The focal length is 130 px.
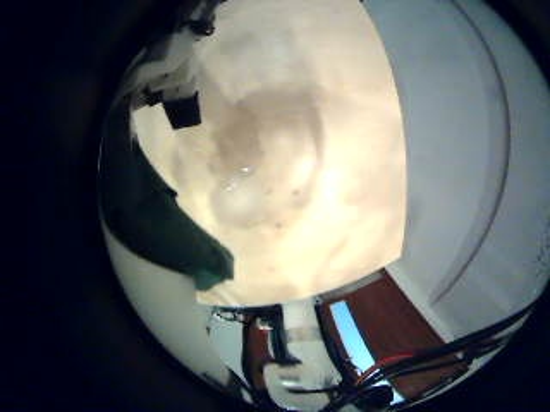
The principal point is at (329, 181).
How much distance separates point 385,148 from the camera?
213 millimetres

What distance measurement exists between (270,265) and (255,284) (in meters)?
0.089

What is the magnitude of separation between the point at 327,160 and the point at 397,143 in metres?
0.138

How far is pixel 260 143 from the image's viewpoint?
0.160 meters

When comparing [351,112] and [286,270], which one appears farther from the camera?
[286,270]

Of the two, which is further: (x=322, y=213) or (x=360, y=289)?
(x=360, y=289)

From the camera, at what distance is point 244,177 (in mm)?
165

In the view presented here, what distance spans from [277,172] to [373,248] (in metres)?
0.264

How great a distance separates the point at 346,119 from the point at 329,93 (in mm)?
46

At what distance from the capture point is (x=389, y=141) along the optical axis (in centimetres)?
21.2

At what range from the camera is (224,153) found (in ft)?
0.485

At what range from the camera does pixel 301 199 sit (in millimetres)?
196

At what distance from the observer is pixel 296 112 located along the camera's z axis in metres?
0.162

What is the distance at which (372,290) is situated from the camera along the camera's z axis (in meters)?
1.145

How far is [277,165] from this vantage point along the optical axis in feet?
0.569

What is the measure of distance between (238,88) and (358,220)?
29.5 cm

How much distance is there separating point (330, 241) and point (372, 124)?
0.728ft

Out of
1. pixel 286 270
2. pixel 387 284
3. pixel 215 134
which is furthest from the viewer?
pixel 387 284

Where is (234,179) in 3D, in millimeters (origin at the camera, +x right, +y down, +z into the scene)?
(-140, -3, 161)

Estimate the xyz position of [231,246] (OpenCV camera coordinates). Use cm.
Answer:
(-18.3, 12.0, 18.3)

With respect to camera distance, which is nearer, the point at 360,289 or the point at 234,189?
the point at 234,189

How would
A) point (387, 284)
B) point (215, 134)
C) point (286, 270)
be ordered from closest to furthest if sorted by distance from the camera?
1. point (215, 134)
2. point (286, 270)
3. point (387, 284)

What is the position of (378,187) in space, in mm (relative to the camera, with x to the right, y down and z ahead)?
(90, 12, 230)
